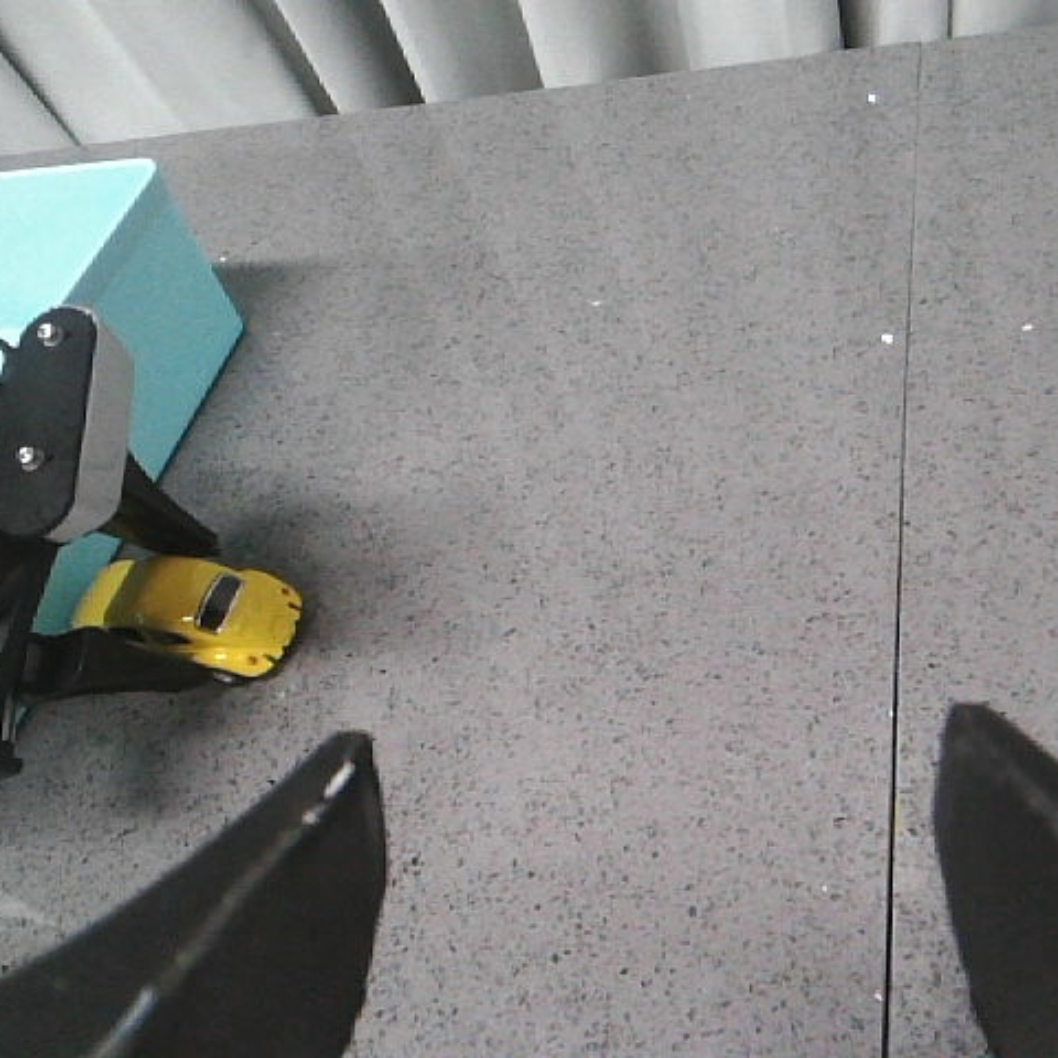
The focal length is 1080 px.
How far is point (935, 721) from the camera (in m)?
0.370
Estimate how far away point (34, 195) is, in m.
0.548
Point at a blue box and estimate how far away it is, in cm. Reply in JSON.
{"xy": [78, 225], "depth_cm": 56.0}
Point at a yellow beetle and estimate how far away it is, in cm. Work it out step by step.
Position in the image: (225, 618)
Endpoints: (174, 653), (208, 560)
Size in the image = √((208 − 174)² + (653 − 560)²) = 99 px
Real size ≈ 3.9 cm
Depth = focal length × real size ÷ size in the image = 1080 × 3.9 ÷ 99 = 42.5 cm
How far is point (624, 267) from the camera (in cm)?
55.0
